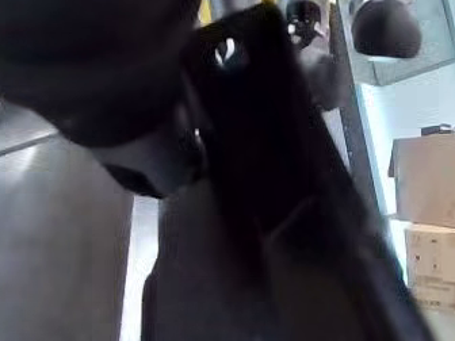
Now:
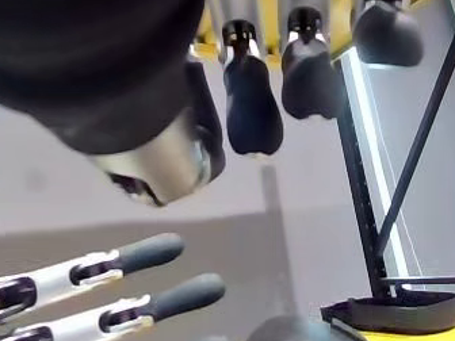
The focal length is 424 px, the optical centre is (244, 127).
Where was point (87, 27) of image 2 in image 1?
on the gripper
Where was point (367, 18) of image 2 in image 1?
on the gripper
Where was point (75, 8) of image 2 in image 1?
on the gripper
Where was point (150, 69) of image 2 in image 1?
on the gripper
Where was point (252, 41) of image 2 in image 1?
moved
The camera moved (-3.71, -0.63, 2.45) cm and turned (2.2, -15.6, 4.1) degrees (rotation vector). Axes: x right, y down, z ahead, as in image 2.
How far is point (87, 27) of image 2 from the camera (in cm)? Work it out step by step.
Same point in image 1: it moves with the camera, so can't triangulate
Depth by eye ≈ 6.0 cm
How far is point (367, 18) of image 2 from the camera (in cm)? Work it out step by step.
Same point in image 1: it moves with the camera, so can't triangulate
Depth by eye ≈ 12.1 cm
